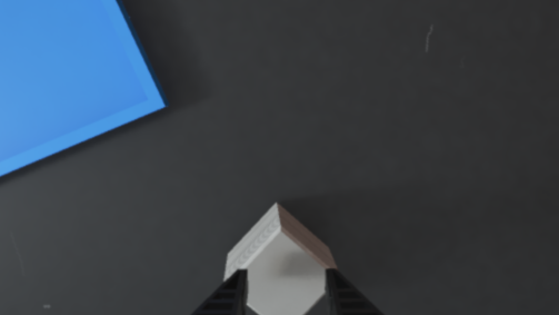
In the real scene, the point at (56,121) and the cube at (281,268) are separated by 4.8 inches, point to point.
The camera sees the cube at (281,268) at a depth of 7.2 inches.
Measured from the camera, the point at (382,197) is 8.5 inches away.
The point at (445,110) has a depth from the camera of 8.3 inches.
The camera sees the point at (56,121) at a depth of 7.8 inches.
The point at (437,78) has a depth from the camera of 8.1 inches.
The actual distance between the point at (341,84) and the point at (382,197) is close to 2.4 inches.
